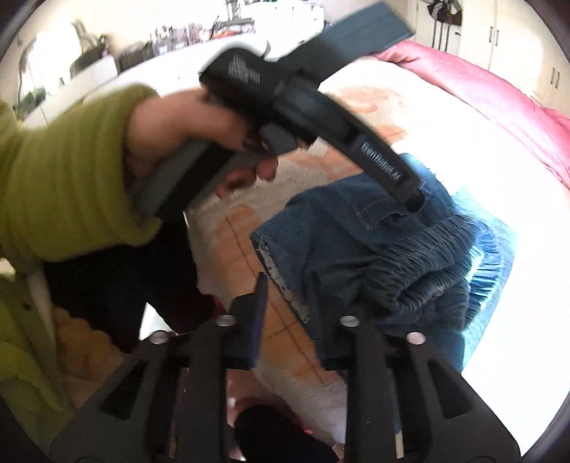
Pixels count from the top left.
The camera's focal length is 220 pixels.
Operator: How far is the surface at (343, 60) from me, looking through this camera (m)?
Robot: 0.091
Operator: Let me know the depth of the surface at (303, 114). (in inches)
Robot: 3.8
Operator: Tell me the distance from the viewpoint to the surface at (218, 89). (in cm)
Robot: 8.9
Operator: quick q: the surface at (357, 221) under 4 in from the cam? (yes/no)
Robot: No.
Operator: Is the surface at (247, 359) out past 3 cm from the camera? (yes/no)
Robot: Yes.
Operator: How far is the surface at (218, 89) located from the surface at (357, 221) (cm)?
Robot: 13.0
